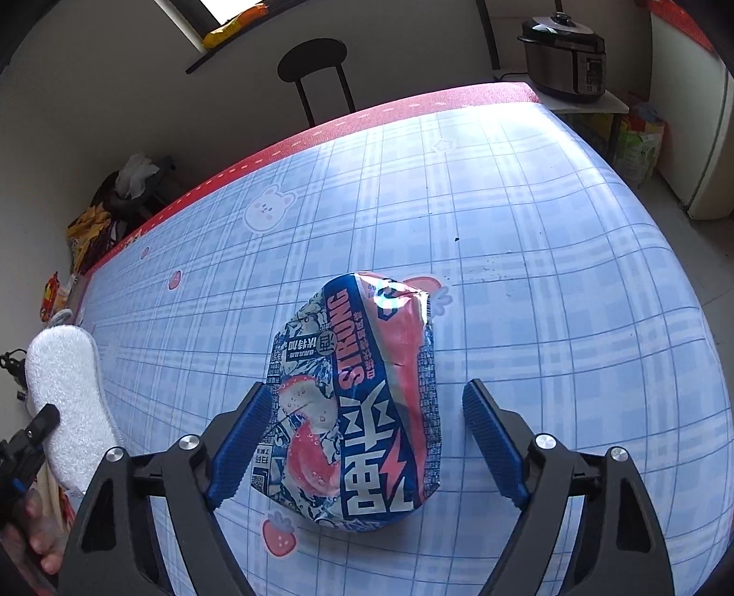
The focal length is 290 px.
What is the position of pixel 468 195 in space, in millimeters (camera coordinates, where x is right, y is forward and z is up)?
(64, 167, 65)

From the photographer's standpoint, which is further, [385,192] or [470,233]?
[385,192]

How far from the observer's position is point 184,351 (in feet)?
0.698

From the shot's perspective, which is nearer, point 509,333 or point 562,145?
point 509,333

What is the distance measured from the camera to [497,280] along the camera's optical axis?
0.137 m

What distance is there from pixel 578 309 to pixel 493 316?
44 millimetres

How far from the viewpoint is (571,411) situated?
0.095m

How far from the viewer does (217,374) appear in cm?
18.5

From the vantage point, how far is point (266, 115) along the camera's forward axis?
36.77 inches

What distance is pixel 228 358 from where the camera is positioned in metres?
0.187

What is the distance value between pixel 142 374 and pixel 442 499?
303 mm

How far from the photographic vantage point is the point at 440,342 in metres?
0.135

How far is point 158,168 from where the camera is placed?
2.811 ft

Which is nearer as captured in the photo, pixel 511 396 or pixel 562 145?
pixel 511 396

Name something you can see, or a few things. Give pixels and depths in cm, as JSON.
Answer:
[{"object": "crinkled foil snack wrapper", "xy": [362, 398], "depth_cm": 10.8}, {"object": "glossy blue-checked tablecloth", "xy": [532, 285], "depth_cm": 12.8}]

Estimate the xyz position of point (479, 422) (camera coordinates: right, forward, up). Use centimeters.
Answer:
(4.2, 9.4, -4.6)

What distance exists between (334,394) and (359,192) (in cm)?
15.1

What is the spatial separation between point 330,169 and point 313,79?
0.924 meters
